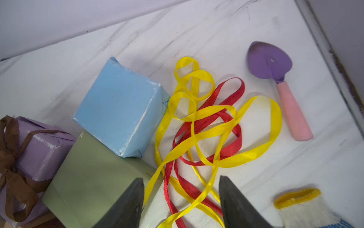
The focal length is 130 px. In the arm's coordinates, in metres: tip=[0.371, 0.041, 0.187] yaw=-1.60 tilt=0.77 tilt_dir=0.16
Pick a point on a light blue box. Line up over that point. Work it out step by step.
Light blue box: at (119, 106)
Where the gripper would land: (194, 165)
Gap right in the picture ≈ -0.125 m
Gap up in the picture ≈ 0.092 m
Picture right, in the arm's axes = (cos(yaw), sin(yaw)) = (cos(-1.60), sin(-1.60)) = (-0.029, -1.000)
Picture up, in the arm's axes = (-sin(yaw), cos(yaw)) = (1.000, -0.029)
Move = gap right × picture right + gap up × picture up = -0.125 × (-0.029, -1.000) + 0.092 × (1.000, -0.029) = (0.096, 0.122) m
New position = tip + move = (0.371, 0.041) + (0.096, 0.122) = (0.467, 0.163) m
Length of the move = √(0.096² + 0.122²) = 0.155 m
Lined up to begin with (within 0.02 m)? 0.155 ≥ 0.02, so no
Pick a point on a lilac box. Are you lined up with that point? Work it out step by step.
Lilac box: at (39, 150)
Where the gripper would land: (194, 165)
Gap right in the picture ≈ -0.279 m
Gap up in the picture ≈ 0.021 m
Picture right, in the arm's axes = (cos(yaw), sin(yaw)) = (cos(-1.60), sin(-1.60)) = (-0.029, -1.000)
Picture up, in the arm's axes = (-sin(yaw), cos(yaw)) = (1.000, -0.029)
Move = gap right × picture right + gap up × picture up = -0.279 × (-0.029, -1.000) + 0.021 × (1.000, -0.029) = (0.029, 0.278) m
New position = tip + move = (0.371, 0.041) + (0.029, 0.278) = (0.400, 0.319) m
Length of the move = √(0.029² + 0.278²) = 0.280 m
Lined up (within 0.02 m)? 0.280 ≥ 0.02, so no
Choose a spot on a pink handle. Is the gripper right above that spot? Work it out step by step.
Pink handle: at (294, 112)
Where the gripper would land: (194, 165)
Gap right in the picture ≈ 0.177 m
Gap up in the picture ≈ 0.086 m
Picture right, in the arm's axes = (cos(yaw), sin(yaw)) = (cos(-1.60), sin(-1.60)) = (-0.029, -1.000)
Picture up, in the arm's axes = (-sin(yaw), cos(yaw)) = (1.000, -0.029)
Move = gap right × picture right + gap up × picture up = 0.177 × (-0.029, -1.000) + 0.086 × (1.000, -0.029) = (0.081, -0.179) m
New position = tip + move = (0.371, 0.041) + (0.081, -0.179) = (0.452, -0.138) m
Length of the move = √(0.081² + (-0.179)²) = 0.196 m
Lined up (within 0.02 m)? 0.196 ≥ 0.02, so no
